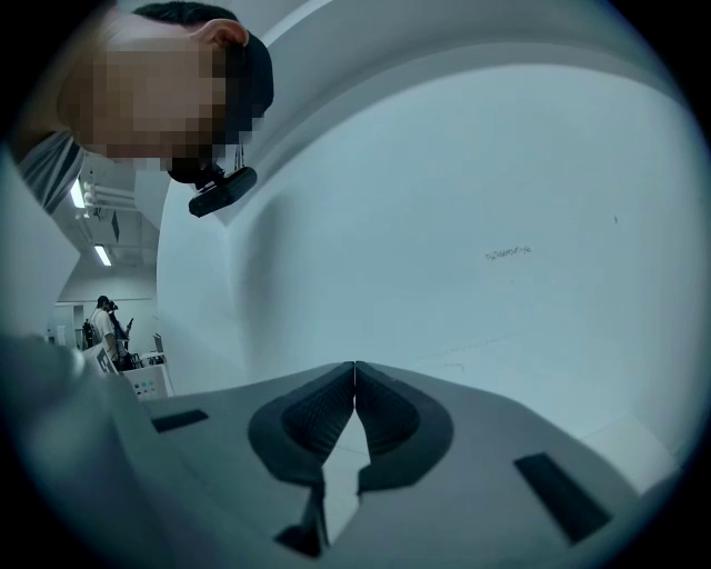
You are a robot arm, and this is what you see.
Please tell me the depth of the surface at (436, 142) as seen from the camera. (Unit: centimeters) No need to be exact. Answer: Close to 16 cm.
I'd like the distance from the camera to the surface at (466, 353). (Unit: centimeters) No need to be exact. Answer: Maybe 15 cm.
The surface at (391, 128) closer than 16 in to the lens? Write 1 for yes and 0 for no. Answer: 1
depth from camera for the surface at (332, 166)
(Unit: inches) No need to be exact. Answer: The camera is 9 in from the surface at (332, 166).
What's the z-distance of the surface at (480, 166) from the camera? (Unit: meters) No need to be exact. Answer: Depth: 0.14 m.
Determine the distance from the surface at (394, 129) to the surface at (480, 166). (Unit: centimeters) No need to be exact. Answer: Looks like 13 cm.
